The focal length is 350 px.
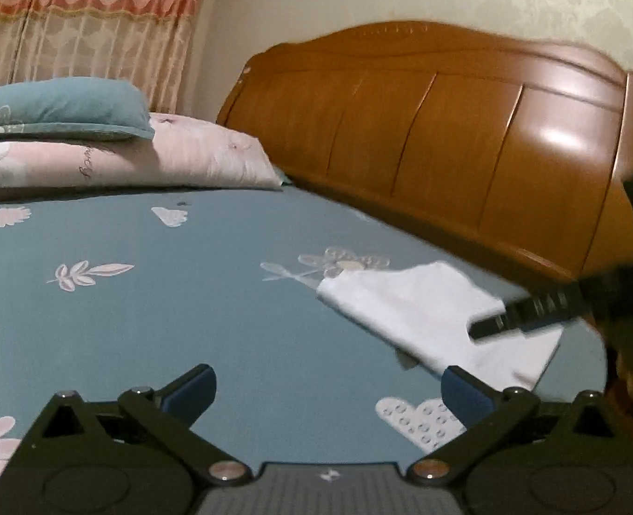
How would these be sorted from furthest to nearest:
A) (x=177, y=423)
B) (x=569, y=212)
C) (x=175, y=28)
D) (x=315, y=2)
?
1. (x=175, y=28)
2. (x=315, y=2)
3. (x=569, y=212)
4. (x=177, y=423)

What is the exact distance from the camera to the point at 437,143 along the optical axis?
31.44 inches

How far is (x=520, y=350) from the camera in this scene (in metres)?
0.345

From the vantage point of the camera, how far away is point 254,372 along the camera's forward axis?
0.284 meters

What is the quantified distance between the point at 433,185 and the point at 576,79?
46.7 cm

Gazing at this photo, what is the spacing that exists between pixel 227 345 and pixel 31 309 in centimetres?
22.9

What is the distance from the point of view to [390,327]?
0.362m

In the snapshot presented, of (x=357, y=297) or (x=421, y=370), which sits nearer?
(x=421, y=370)

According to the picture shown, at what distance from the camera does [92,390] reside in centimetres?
21.4

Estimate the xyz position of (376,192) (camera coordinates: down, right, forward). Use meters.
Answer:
(-0.178, 0.162, 0.929)

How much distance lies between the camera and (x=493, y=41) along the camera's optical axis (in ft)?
2.359

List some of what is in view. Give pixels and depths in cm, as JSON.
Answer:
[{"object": "glossy wooden headboard", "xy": [449, 149], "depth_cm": 77.3}, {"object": "pink pillow", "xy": [183, 159], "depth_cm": 84.9}, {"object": "teal floral bedsheet", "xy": [146, 326], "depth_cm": 30.9}]

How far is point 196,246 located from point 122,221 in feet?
0.607

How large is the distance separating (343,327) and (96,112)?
2.479ft

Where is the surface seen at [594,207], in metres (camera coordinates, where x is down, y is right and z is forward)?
(-0.116, 0.554, 0.531)

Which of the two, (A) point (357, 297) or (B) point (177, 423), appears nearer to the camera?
(B) point (177, 423)

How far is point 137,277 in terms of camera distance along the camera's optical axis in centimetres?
39.6

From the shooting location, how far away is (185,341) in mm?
302
